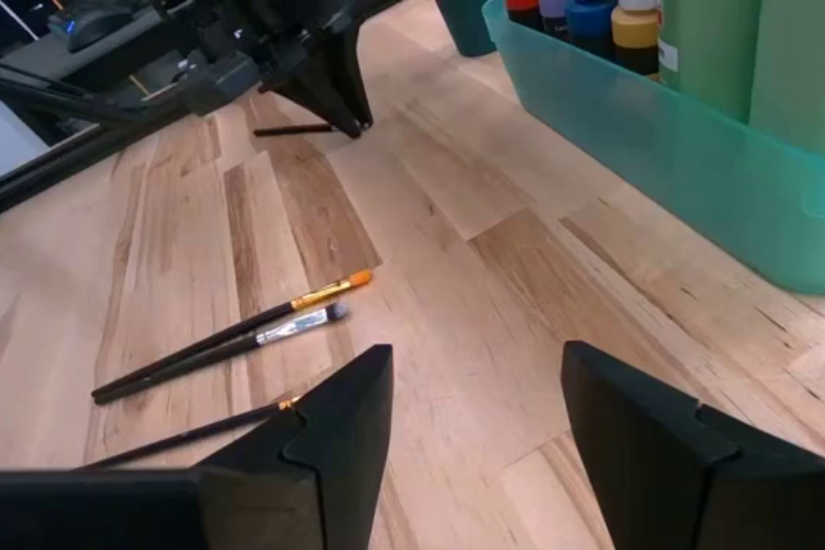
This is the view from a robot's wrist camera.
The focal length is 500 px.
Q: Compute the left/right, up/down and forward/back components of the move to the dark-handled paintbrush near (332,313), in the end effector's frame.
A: left: 0.067 metres; down: 0.054 metres; forward: 0.139 metres
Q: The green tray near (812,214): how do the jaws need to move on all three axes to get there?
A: right: 0.103 metres; up: 0.021 metres; forward: 0.051 metres
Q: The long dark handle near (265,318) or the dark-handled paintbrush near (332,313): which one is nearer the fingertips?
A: the dark-handled paintbrush
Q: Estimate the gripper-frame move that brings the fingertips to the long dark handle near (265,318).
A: left: 0.108 metres; down: 0.063 metres; forward: 0.153 metres
